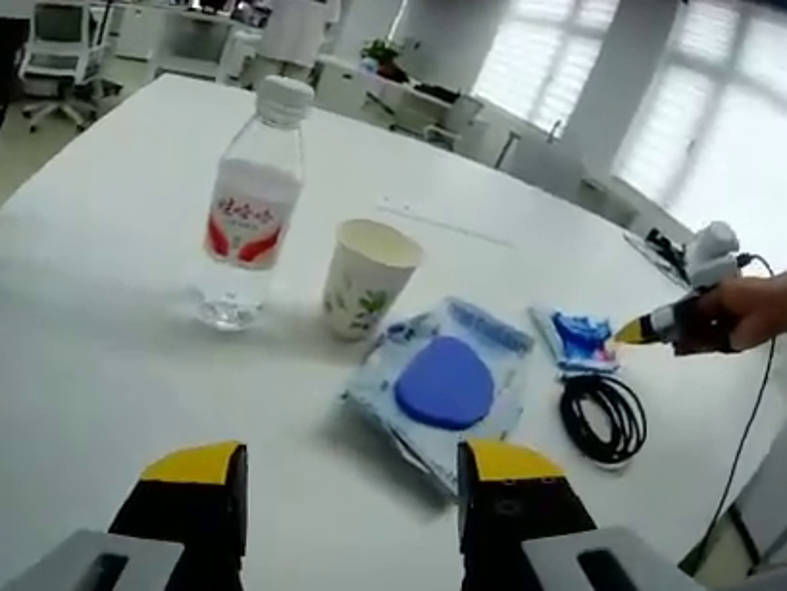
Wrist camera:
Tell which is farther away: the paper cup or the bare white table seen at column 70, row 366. the paper cup
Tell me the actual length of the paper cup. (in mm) 97 mm
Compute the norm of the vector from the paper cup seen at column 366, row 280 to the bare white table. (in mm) 214 mm
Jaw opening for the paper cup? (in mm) 55 mm
